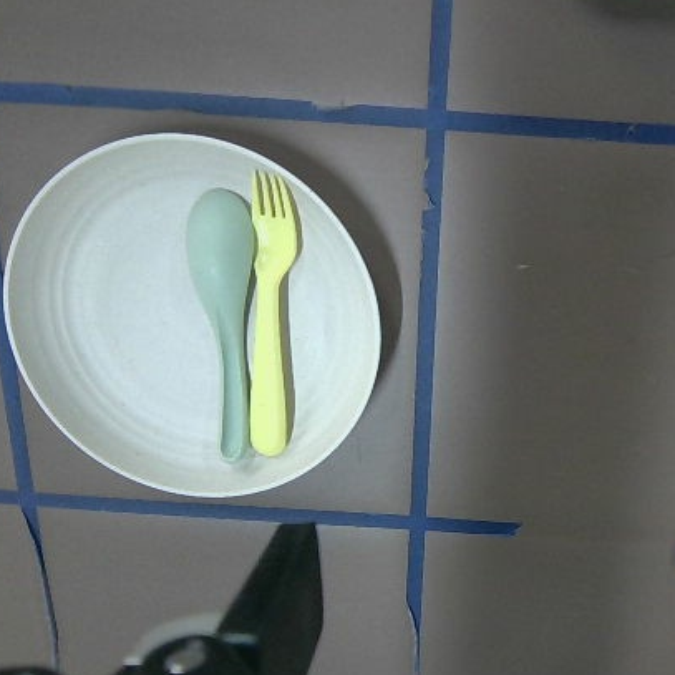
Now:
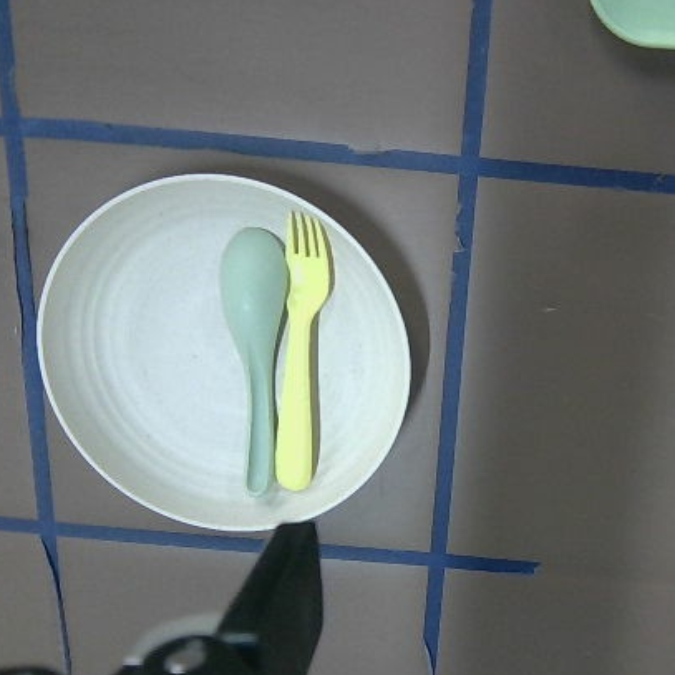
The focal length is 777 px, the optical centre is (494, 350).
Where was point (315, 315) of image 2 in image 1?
[284, 278]
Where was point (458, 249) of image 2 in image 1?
[427, 207]
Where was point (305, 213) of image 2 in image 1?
[269, 172]
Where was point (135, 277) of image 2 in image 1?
[101, 243]
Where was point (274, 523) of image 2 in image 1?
[251, 489]
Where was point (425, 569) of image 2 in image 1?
[405, 533]
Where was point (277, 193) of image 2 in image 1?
[240, 152]
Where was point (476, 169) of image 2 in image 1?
[443, 123]
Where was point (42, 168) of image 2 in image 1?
[2, 133]
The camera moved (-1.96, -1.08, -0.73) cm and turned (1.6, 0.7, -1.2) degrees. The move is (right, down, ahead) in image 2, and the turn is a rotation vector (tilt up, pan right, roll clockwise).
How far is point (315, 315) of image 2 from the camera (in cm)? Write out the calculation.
Same point in image 1: (284, 278)
Lens distortion: small
Corrected for the turn = (284, 278) rotated by (-1.6, -0.7, 1.2) degrees = (276, 295)
Shift in x = 276 - 315 = -39 px
Pixels from centre = 276 - 494 = -218 px
Depth = (focal length * move right - pixels from centre * move ahead) / shift = (777 * (-1.96) - (-218) * (-0.73)) / (-39) = (-1522.92 - 159.14) / (-39) = -1682.06 / (-39) = 43.1 cm
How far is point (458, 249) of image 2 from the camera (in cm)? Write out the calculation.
Same point in image 1: (427, 207)
Lens distortion: small
Corrected for the turn = (427, 207) rotated by (-1.6, -0.7, 1.2) degrees = (421, 228)
Shift in x = 421 - 458 = -37 px
Pixels from centre = 421 - 494 = -73 px
Depth = (focal length * move right - pixels from centre * move ahead) / shift = (777 * (-1.96) - (-73) * (-0.73)) / (-37) = (-1522.92 - 53.29) / (-37) = -1576.21 / (-37) = 42.6 cm
